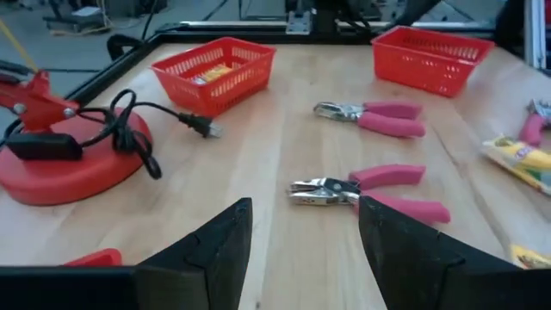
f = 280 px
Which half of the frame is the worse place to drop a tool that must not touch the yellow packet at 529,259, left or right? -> right
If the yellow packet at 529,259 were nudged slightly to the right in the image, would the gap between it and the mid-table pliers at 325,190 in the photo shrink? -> no
